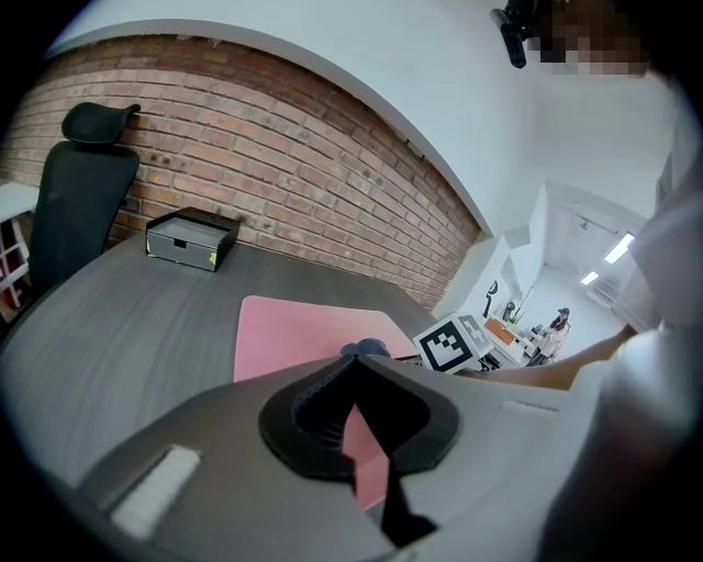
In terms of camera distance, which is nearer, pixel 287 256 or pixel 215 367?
pixel 215 367

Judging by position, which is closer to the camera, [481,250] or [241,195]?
[241,195]

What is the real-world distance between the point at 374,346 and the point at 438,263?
1036 millimetres

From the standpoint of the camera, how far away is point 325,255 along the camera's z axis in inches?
28.73

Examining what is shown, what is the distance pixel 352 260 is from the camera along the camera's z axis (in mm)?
803

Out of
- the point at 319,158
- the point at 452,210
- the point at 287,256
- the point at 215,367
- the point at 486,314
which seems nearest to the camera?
the point at 215,367

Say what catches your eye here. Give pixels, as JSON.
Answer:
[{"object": "black office chair", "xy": [78, 199]}]

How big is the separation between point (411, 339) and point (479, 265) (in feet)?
3.728

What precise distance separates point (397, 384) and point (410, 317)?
0.629m

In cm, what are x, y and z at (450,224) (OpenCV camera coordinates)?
(65.1, -35.5, 99.0)

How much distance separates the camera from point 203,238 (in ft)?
1.036

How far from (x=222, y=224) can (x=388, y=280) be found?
847mm

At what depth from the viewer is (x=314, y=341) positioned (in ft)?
1.024

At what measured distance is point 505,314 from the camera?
2.687m

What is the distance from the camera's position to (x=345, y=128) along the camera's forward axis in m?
0.502

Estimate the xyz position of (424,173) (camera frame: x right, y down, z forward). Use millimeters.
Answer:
(363, -531, 731)

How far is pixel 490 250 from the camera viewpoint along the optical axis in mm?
1116

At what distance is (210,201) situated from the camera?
43.8 centimetres
